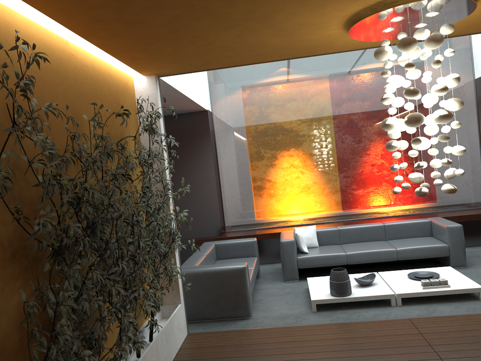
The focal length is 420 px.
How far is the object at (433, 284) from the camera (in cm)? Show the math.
Edge pixels: (421, 285), (448, 282)
Actual size ≈ 33.1 cm
Size in the image = √((448 - 421)² + (285 - 282)²) = 27 px
Distance from the camera = focal length × actual size / size in the image = 420 × 33.1 / 27 = 514.9 cm
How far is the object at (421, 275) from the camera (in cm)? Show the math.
Edge pixels: (407, 275), (439, 275)
Actual size ≈ 42.8 cm
Size in the image = 439 - 407 = 32 px
Distance from the camera = focal length × actual size / size in the image = 420 × 42.8 / 32 = 561.8 cm
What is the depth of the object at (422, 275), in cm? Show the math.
Edge pixels: (414, 275), (433, 275)
Actual size ≈ 25.5 cm
Size in the image = 433 - 414 = 19 px
Distance from the camera = focal length × actual size / size in the image = 420 × 25.5 / 19 = 563.7 cm
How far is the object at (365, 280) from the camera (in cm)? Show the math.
Edge pixels: (356, 281), (375, 275)
Actual size ≈ 27.3 cm
Size in the image = √((375 - 356)² + (281 - 275)²) = 20 px
Distance from the camera = focal length × actual size / size in the image = 420 × 27.3 / 20 = 573.3 cm
